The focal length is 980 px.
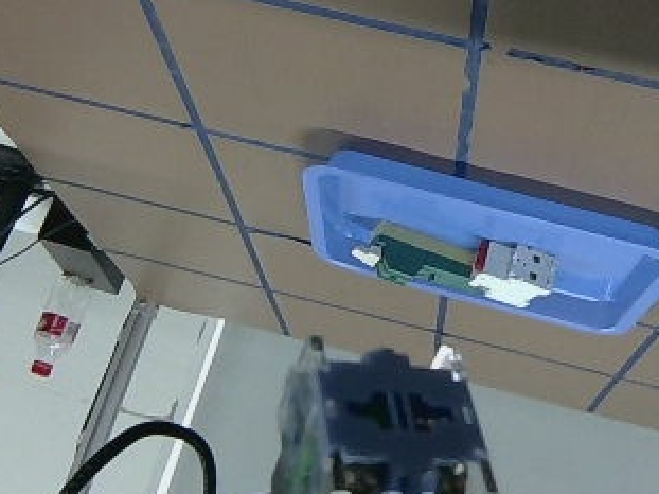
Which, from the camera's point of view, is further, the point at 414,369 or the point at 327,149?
the point at 327,149

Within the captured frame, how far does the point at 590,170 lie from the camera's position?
0.747m

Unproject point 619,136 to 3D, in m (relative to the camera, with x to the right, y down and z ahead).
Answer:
(0.208, -0.079, 0.684)

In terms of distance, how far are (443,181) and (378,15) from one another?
227 mm

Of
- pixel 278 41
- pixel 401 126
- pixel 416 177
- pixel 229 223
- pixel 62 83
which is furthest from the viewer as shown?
pixel 229 223

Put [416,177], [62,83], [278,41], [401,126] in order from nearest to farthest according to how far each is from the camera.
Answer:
[278,41], [401,126], [416,177], [62,83]

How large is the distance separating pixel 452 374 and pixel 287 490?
0.037 metres

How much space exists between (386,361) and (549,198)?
66.4 centimetres

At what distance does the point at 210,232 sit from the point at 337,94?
1.495 feet

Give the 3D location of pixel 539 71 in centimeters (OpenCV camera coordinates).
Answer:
(13.9, -11.7, 63.7)

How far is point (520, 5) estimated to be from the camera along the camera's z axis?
574 mm

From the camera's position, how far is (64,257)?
1.516m

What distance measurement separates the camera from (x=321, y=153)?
0.865 metres

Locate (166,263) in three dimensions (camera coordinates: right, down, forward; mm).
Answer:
(-218, 22, 1351)

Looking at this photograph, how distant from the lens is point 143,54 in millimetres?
785

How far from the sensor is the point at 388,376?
0.571ft

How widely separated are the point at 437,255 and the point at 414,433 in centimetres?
80.5

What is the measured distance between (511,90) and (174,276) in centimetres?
83.3

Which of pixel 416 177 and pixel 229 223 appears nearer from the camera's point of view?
pixel 416 177

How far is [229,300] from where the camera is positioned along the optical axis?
56.81 inches

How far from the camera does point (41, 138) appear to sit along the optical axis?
3.389 feet

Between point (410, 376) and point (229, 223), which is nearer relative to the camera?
point (410, 376)

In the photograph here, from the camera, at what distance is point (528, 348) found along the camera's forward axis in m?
1.258
